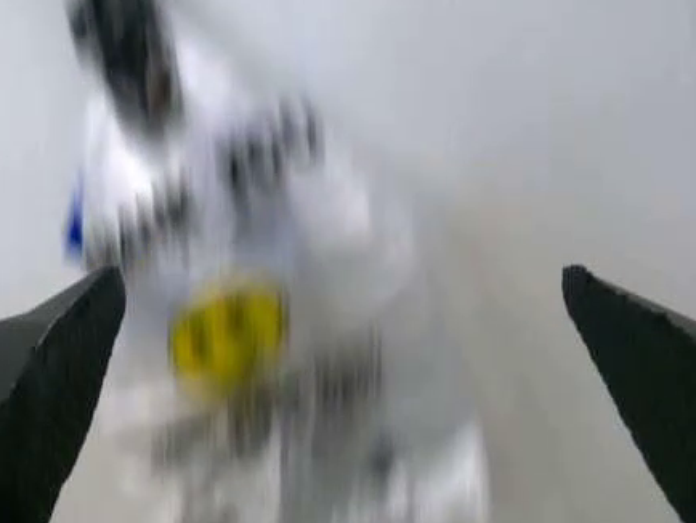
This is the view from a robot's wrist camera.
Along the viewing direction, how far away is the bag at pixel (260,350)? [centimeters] 40.6
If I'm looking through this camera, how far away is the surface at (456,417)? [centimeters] 40.2
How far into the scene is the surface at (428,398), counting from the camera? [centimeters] 40.5
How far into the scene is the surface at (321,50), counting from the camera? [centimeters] 41.5
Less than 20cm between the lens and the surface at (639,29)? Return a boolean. False
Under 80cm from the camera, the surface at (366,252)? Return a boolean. True
